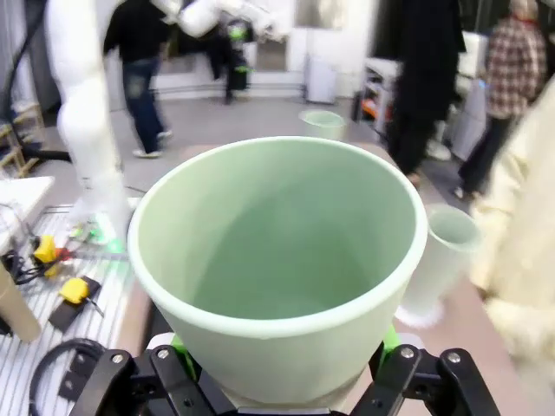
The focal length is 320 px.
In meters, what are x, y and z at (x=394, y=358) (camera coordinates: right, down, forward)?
(0.039, 0.044, 0.086)

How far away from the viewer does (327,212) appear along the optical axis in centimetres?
12.2

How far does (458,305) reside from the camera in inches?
15.99

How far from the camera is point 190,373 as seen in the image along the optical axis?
0.096 meters

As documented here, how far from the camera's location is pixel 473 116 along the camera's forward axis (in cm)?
260.0

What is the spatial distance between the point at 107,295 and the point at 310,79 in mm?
2931

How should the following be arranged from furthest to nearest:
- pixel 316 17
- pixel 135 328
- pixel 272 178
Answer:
1. pixel 316 17
2. pixel 135 328
3. pixel 272 178

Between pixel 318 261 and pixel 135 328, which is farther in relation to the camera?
pixel 135 328

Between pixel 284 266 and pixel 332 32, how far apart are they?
308.9 centimetres

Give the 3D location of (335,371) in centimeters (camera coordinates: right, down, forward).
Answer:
(1.7, 4.0, 7.4)

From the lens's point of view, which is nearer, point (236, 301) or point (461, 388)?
point (461, 388)

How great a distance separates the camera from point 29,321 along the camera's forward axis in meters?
0.402

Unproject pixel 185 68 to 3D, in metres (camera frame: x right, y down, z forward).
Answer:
(-0.859, -1.531, 2.922)

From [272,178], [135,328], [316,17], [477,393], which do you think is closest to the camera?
[477,393]

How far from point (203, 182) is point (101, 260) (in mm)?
566

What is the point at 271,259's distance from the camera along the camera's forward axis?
141 mm

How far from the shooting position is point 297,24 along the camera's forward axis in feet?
8.585

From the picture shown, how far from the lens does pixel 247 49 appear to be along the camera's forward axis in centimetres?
280.5

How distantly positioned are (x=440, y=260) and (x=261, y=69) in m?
3.014

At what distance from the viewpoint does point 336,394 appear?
0.093 m

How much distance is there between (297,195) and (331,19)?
122.85 inches

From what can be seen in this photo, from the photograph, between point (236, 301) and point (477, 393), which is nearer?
point (477, 393)

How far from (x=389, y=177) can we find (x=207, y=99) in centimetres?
335.9
